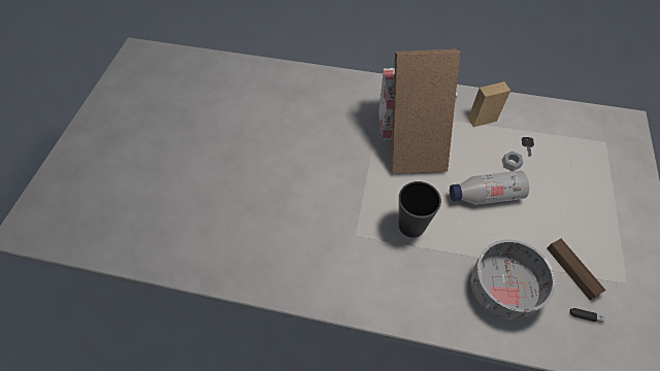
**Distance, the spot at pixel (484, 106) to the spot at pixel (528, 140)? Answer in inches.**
About 5 in.

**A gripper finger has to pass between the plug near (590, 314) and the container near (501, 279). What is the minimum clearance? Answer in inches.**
About 2 in.

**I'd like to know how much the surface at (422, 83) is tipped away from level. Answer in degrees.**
About 61°.

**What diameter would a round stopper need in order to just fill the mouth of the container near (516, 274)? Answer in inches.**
About 4 in.

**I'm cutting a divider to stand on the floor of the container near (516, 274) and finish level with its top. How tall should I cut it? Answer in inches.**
About 2 in.

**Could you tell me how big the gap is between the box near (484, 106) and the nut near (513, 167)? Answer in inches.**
About 3 in.

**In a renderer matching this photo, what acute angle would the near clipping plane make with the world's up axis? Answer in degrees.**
About 58°.

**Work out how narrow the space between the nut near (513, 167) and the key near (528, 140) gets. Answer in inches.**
About 1 in.

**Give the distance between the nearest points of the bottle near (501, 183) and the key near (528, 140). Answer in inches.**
About 3 in.

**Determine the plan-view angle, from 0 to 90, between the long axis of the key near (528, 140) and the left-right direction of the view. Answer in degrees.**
About 82°.

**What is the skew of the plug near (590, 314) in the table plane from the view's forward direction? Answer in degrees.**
About 73°.

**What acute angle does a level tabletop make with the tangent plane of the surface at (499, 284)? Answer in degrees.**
About 0°.

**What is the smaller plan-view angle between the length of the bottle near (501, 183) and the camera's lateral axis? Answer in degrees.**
About 7°.

